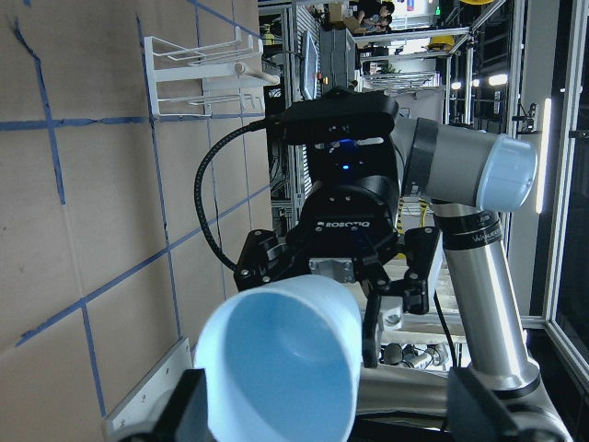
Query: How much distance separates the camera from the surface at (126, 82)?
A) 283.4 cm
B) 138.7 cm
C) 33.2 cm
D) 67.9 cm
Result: D)
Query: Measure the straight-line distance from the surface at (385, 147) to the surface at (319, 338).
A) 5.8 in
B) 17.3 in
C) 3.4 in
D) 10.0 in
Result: A)
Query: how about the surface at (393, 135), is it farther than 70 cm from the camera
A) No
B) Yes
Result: A)
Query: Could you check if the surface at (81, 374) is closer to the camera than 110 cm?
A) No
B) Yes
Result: B)
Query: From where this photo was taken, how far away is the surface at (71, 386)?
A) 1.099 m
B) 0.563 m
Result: B)
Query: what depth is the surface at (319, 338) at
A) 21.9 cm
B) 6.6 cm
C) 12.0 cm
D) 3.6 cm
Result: A)
